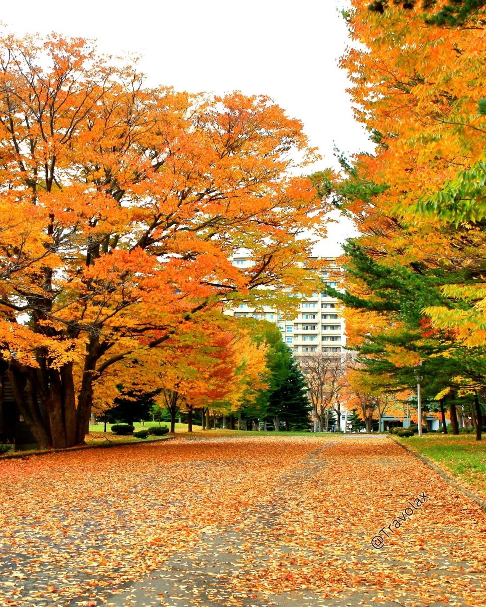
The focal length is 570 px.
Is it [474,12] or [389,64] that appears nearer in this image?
[474,12]

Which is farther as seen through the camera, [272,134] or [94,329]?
[272,134]

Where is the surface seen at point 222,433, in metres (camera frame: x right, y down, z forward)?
(-1.37, 8.80, 38.88)

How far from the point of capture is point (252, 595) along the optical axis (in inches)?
192

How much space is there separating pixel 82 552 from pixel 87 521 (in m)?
1.70

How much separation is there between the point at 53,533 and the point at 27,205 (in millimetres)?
8799

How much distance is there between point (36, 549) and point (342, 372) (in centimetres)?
5249

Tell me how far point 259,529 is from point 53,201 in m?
11.2

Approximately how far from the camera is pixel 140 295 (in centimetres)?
1611

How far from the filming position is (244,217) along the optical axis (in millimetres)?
17891

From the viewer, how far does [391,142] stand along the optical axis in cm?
995

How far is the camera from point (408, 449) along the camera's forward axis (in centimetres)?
2239

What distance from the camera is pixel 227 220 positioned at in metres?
18.2

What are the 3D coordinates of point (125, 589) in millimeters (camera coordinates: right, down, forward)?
(-1011, 2459, 4938)

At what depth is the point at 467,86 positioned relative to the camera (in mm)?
6883

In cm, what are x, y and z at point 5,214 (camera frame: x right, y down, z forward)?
(-498, -187, 1202)

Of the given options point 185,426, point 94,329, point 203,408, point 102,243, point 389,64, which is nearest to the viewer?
point 389,64

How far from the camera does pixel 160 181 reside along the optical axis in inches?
659

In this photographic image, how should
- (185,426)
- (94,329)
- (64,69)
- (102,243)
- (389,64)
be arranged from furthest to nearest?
(185,426) > (102,243) > (64,69) > (94,329) > (389,64)

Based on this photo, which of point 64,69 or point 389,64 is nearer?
point 389,64

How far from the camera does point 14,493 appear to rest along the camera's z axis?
10.2 m

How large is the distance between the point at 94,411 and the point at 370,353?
15885mm

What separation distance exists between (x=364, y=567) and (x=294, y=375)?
48604mm
